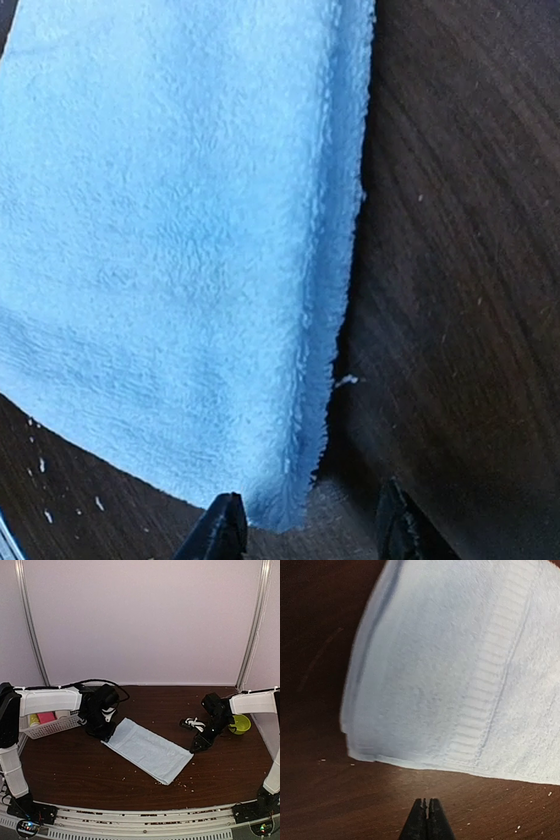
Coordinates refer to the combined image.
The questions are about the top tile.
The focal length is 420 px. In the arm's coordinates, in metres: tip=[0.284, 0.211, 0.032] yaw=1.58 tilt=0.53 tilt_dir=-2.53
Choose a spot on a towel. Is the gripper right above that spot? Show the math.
Towel: pixel (165, 245)
Where the gripper would land: (334, 479)
Gap right in the picture ~ -0.045 m
Gap up in the picture ~ 0.069 m
Picture right, in the arm's axes = (cos(yaw), sin(yaw)) = (cos(1.58), sin(1.58)) = (-0.009, 1.000)
Picture up, in the arm's axes = (-sin(yaw), cos(yaw)) = (-1.000, -0.009)
Move = gap right * picture right + gap up * picture up = -0.045 * (-0.009, 1.000) + 0.069 * (-1.000, -0.009) = (-0.069, -0.046) m
Goal = tip + move = (0.284, 0.211) + (-0.069, -0.046) = (0.215, 0.165) m
Length of the move = sqrt((-0.069)**2 + (-0.046)**2) = 0.083 m
Lined up (within 0.02 m)? 0.083 >= 0.02, so no
